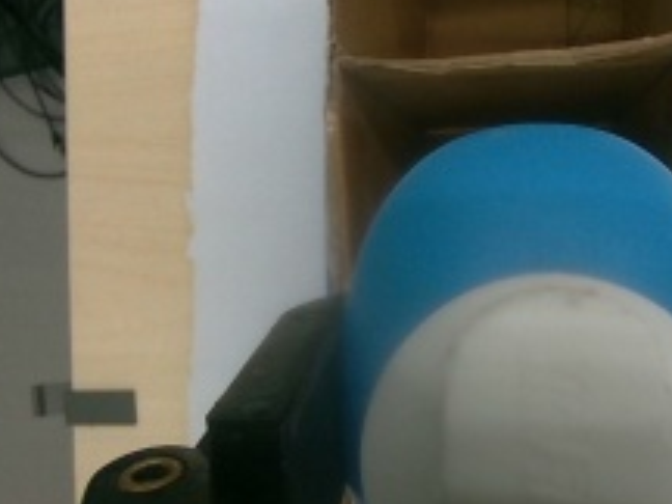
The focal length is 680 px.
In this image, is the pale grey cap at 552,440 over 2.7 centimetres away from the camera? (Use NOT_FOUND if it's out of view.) Yes.
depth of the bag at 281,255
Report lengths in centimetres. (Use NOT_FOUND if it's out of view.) NOT_FOUND
